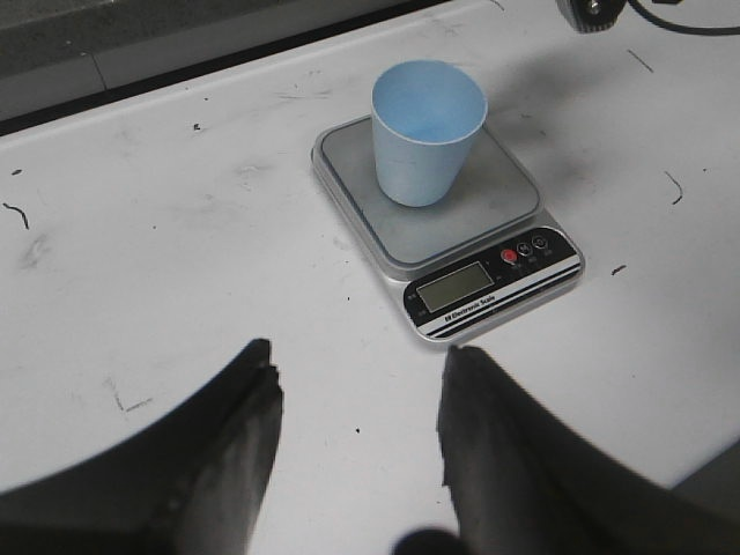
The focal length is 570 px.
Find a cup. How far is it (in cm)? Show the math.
Location: (430, 109)
Edge pixels: (430, 60), (430, 204)
Span in the image = 204 - 60 = 144 px
Actual span: about 9.9 cm
Distance = focal length * actual span / span in the image = 570 * 9.9 / 144 = 39.2 cm
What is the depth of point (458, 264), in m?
0.416
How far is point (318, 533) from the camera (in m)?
0.336
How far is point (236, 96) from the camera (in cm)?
52.8
